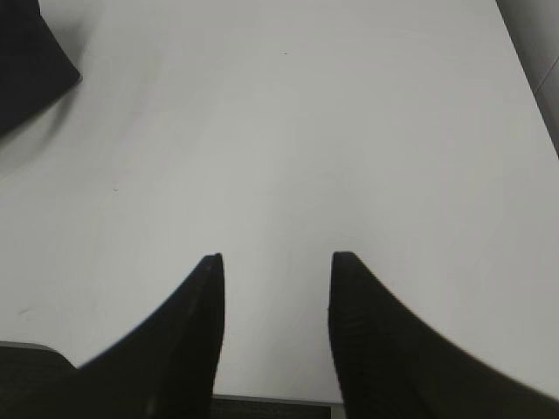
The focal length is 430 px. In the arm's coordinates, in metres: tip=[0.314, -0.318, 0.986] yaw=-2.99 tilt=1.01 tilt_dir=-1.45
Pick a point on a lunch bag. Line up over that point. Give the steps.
Lunch bag: at (31, 61)
Spot straight below the gripper: (258, 399)
Offset right in the image ≈ -0.218 m
Offset up in the image ≈ 0.285 m
Image right, in the arm's axes = (cos(yaw), sin(yaw)) = (cos(-2.99), sin(-2.99)) = (-0.989, -0.151)
Image up, in the arm's axes = (-sin(yaw), cos(yaw)) = (0.151, -0.989)
Move = offset right · image right + offset up · image up = -0.218 · (-0.989, -0.151) + 0.285 · (0.151, -0.989) = (0.259, -0.249) m
New position = tip + move = (0.314, -0.318) + (0.259, -0.249) = (0.573, -0.567) m
Distance to move = √(0.259² + (-0.249)²) = 0.359 m
Lined up to begin with (within 0.02 m)? 0.359 ≥ 0.02, so no
